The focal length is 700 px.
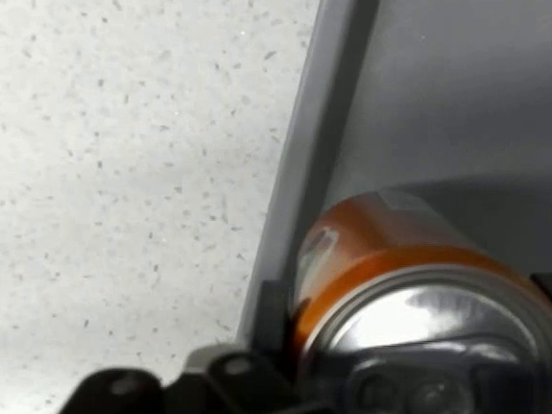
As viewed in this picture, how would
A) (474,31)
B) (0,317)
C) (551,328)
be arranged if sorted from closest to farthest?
(551,328)
(474,31)
(0,317)

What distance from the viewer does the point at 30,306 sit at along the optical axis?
29.3cm

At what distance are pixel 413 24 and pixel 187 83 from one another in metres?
0.085

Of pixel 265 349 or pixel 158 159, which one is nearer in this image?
pixel 265 349

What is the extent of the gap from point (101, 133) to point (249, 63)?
0.063 metres

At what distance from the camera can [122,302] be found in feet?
0.953

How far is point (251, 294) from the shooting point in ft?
0.897

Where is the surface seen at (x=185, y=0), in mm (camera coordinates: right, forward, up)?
(-32, 255, 74)

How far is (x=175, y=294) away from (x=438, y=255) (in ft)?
0.557

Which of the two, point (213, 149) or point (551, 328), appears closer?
point (551, 328)

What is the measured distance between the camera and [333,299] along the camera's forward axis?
137 mm

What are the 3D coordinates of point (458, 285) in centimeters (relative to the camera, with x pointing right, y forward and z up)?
(3.5, 13.4, -1.5)

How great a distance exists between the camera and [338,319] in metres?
0.136

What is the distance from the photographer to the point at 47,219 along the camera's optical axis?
0.281 metres

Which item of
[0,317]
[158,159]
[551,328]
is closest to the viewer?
[551,328]

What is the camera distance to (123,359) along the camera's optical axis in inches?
11.74

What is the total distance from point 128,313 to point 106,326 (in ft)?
0.038

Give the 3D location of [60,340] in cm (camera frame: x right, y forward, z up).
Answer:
(-9.2, 29.7, -5.7)

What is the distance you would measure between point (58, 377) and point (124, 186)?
0.093m

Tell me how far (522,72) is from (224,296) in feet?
0.471

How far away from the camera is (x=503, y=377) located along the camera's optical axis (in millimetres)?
134

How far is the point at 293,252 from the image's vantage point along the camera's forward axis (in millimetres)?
266
